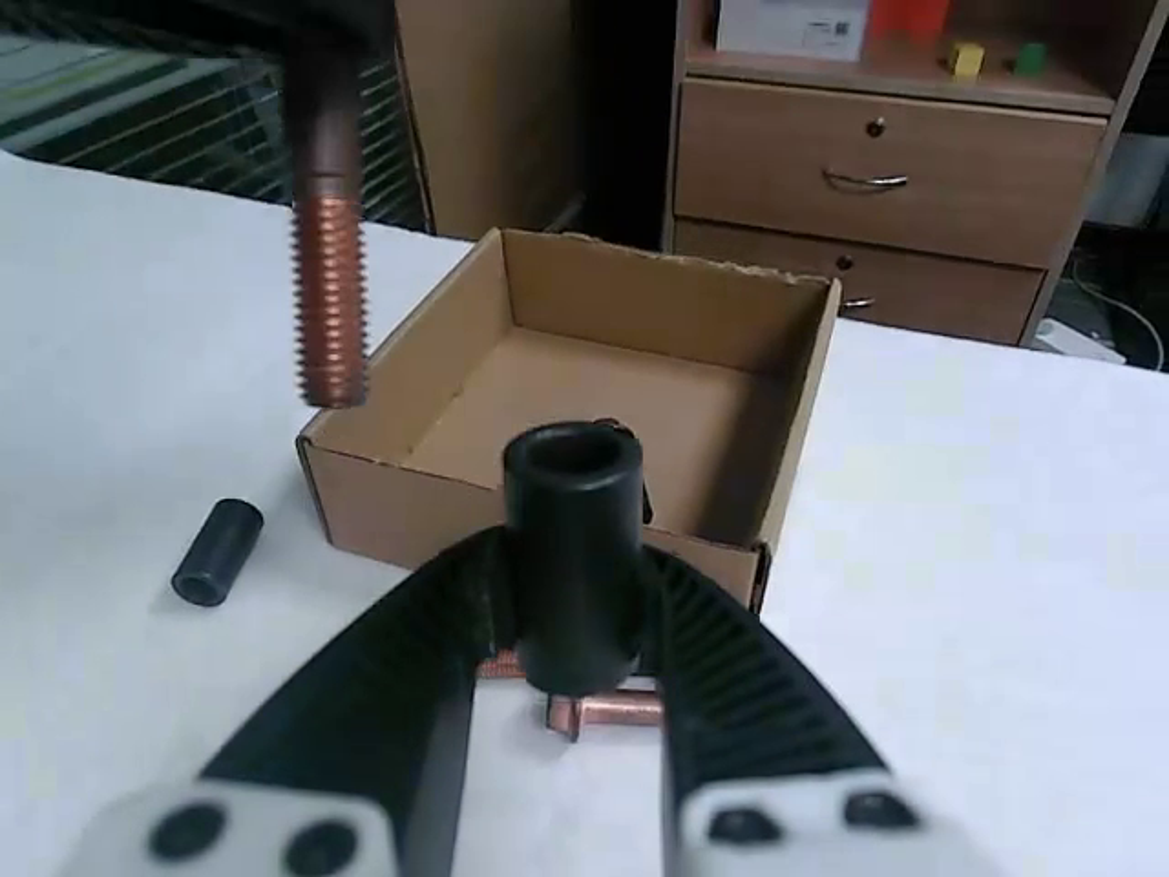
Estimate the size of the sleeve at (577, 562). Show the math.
Actual span ≈ 4.4 cm
Edge pixels: (570, 421), (584, 696)
Span in the image = √((584 - 570)² + (696 - 421)²) = 275 px
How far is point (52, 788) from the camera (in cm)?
22.7
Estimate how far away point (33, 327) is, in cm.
41.0
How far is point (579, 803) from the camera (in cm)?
22.5
